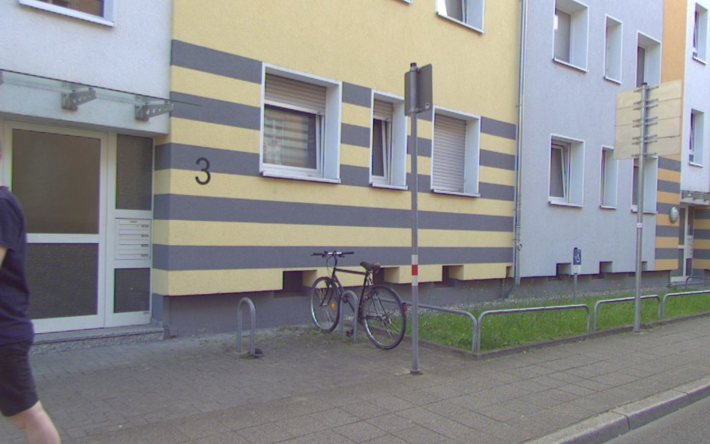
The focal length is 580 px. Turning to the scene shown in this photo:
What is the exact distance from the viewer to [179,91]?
6.57m

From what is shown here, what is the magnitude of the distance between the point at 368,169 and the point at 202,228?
2.71 meters

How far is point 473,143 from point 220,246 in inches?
208

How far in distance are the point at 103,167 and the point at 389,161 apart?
13.8ft

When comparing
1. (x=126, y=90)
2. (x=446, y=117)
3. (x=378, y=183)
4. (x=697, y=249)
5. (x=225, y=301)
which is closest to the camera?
(x=126, y=90)

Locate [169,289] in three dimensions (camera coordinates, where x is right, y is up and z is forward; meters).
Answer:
(-2.08, -0.73, 6.49)

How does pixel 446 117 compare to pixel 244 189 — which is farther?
pixel 446 117

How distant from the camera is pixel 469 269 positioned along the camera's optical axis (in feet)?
33.2

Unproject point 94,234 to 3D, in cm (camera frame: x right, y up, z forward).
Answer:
(-287, -14, 639)

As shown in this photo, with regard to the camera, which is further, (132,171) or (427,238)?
(427,238)

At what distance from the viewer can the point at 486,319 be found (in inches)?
311

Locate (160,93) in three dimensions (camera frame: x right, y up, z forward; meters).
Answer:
(-2.16, 1.37, 6.48)

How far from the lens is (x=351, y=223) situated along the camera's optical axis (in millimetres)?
8284

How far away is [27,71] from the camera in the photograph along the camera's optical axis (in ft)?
18.4

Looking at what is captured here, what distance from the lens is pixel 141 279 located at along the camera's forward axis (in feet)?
22.5

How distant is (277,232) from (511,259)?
526 centimetres

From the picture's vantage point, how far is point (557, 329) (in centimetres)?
776

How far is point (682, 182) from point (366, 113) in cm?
1073

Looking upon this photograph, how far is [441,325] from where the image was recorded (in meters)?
7.42

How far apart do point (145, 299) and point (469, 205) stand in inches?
223

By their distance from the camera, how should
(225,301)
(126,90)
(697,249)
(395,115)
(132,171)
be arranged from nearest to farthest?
(126,90) → (132,171) → (225,301) → (395,115) → (697,249)

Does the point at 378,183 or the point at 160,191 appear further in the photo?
the point at 378,183

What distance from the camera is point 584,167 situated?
12.5 m
